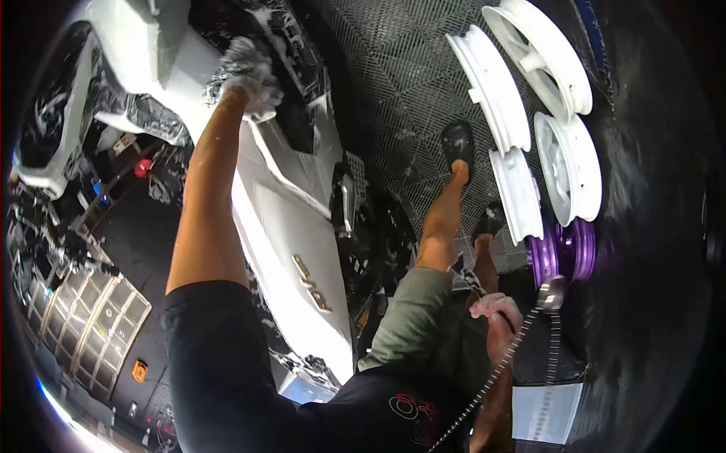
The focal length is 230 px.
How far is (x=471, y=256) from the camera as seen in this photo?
1.225 metres

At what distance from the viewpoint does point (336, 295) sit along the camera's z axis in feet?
1.588

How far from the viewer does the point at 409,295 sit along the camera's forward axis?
486mm

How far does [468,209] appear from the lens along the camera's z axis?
104.9 cm

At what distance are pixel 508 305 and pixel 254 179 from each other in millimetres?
527

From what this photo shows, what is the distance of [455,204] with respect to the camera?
2.365 ft

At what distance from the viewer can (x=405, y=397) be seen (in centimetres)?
22.1

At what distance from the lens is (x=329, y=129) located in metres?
0.575

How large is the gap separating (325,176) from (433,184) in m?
0.660

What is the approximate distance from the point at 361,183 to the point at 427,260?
1.124ft

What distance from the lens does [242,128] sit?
418 millimetres

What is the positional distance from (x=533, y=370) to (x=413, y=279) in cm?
87.1

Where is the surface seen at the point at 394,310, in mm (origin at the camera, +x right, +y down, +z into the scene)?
(66, 186, 490)

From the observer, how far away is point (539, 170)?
76.9 centimetres

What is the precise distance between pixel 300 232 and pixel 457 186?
59.5 centimetres

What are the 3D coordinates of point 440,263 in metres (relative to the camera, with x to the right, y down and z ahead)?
(0.174, 0.082, 0.505)

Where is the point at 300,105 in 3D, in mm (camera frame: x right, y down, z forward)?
(-171, -326, 549)

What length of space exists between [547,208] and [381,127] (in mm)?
846
